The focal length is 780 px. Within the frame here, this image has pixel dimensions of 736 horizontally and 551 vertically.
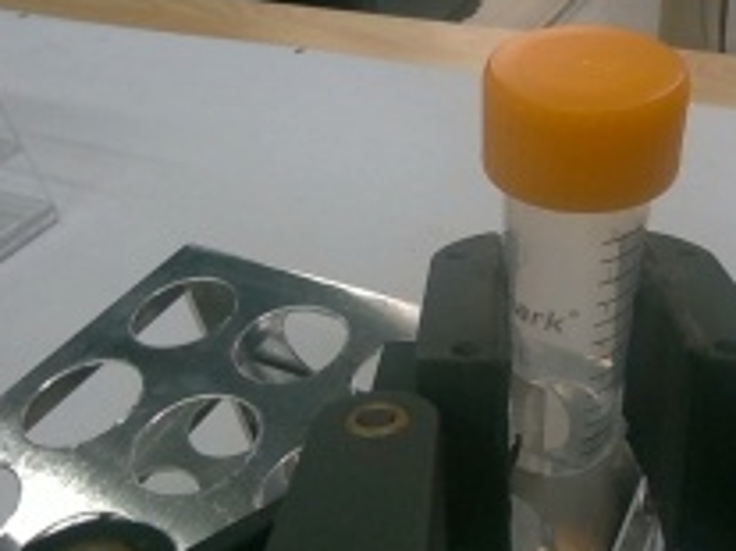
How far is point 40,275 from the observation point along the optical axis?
0.974 feet

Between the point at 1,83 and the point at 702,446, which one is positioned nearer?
the point at 702,446

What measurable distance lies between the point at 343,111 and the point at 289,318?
234mm

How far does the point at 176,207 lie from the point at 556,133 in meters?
0.267

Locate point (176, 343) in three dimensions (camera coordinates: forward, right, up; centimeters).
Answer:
(14.9, -3.4, -1.2)

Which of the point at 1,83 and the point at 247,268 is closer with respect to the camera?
the point at 247,268

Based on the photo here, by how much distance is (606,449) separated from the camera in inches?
3.73

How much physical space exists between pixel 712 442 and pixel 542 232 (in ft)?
0.089

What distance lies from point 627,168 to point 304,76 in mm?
343

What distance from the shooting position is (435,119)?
0.347m

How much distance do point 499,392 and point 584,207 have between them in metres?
0.020

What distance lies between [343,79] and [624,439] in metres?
0.318

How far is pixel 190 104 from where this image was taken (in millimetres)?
390

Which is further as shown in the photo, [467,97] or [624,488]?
[467,97]

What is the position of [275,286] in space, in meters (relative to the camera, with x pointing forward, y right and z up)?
(0.148, -0.016, -0.002)

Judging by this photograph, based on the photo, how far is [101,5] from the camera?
576mm

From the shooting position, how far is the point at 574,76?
0.232 ft

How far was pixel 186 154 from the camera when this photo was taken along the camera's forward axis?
0.353 meters

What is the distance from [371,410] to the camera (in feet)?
0.238

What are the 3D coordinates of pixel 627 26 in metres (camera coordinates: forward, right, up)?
(2.103, 0.726, 0.701)

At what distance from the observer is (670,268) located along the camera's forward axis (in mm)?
85

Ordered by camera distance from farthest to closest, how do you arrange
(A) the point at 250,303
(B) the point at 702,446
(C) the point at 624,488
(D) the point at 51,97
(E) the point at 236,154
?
(D) the point at 51,97 > (E) the point at 236,154 > (A) the point at 250,303 > (C) the point at 624,488 > (B) the point at 702,446

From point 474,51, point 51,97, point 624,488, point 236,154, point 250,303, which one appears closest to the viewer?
point 624,488
